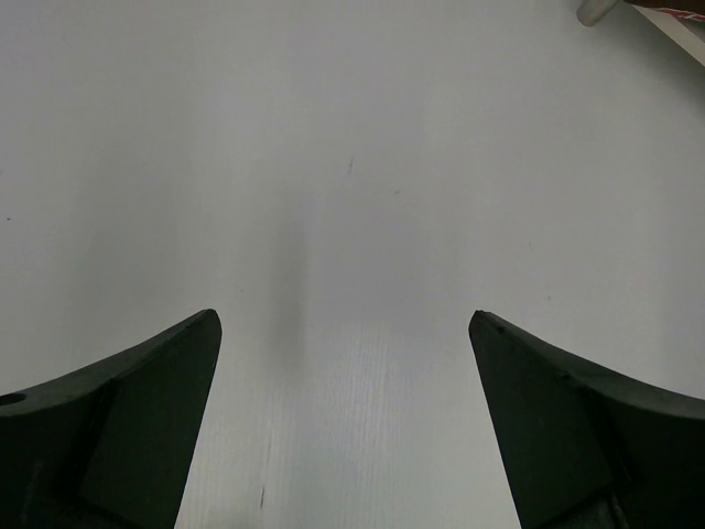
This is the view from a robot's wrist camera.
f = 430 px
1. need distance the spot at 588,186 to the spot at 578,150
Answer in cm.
Around 3.8cm
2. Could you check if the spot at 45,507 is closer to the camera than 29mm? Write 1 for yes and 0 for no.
0
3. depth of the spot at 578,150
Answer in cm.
Around 42.7cm
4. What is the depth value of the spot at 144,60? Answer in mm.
Around 361mm
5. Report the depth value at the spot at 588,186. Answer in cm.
Around 42.3cm
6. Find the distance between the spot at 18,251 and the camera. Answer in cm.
Around 32.0cm
